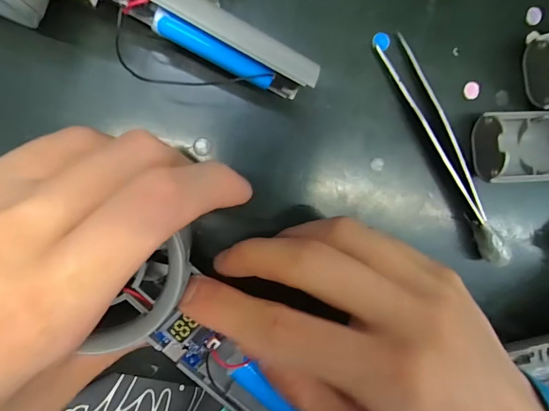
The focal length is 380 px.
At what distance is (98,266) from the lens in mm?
93

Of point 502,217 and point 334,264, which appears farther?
point 502,217

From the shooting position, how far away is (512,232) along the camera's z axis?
200 millimetres

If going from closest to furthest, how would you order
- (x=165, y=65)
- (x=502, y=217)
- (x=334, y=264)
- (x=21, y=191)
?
(x=21, y=191)
(x=334, y=264)
(x=165, y=65)
(x=502, y=217)

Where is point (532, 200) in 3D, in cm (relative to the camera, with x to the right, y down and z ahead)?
(14.2, -0.3, 20.6)

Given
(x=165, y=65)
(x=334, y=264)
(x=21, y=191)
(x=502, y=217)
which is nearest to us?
(x=21, y=191)

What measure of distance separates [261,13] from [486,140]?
0.400 feet

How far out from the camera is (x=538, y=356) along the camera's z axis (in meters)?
0.19

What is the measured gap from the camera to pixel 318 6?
0.17m

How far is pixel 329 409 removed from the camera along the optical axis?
13.6 centimetres

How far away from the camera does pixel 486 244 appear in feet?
0.61

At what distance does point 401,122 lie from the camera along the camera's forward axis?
0.18 m

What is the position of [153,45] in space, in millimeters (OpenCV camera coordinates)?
(-53, -70, 165)

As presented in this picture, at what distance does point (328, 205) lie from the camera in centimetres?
20.1

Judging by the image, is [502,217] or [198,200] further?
[502,217]

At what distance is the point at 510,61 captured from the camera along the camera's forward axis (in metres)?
0.19

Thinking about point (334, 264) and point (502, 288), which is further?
point (502, 288)

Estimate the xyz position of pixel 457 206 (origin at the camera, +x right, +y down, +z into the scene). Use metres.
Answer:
(0.093, 0.000, 0.191)

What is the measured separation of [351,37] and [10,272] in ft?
0.54

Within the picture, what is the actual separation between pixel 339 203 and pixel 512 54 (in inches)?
4.54

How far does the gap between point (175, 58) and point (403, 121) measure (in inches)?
4.42

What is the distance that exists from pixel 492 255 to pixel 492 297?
35 mm
